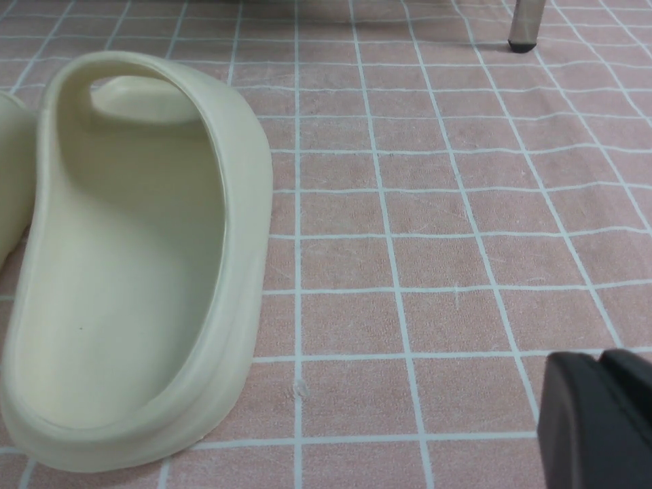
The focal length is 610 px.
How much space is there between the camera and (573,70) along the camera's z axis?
468mm

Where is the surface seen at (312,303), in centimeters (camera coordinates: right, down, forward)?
(-0.6, 2.8, 29.2)

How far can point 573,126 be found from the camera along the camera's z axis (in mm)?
409

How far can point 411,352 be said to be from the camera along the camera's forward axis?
0.891ft

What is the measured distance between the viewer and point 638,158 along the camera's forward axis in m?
0.383

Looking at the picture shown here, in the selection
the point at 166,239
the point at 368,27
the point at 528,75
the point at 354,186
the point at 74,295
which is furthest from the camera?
the point at 368,27

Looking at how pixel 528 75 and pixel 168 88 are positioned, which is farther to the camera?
pixel 528 75

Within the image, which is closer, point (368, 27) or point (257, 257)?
point (257, 257)

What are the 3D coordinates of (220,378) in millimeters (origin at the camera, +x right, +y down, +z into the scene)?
(-40, 51, 234)

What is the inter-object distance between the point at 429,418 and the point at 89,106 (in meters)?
0.223

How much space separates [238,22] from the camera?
523mm

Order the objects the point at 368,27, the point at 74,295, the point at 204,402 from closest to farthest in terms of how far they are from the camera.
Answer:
the point at 204,402 < the point at 74,295 < the point at 368,27

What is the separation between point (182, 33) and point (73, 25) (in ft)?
0.296

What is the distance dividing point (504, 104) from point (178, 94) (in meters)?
0.220

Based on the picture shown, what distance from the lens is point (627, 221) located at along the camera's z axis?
338mm

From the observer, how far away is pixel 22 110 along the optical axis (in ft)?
1.110

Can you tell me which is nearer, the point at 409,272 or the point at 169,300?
the point at 169,300

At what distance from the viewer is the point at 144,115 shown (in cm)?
37.7

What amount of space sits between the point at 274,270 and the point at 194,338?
69mm

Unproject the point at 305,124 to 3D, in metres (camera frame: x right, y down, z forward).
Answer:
(-0.013, -0.079, 0.408)

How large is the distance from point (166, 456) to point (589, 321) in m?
0.195

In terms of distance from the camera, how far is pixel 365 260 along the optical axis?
1.031 feet

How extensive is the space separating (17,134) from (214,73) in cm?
17.3
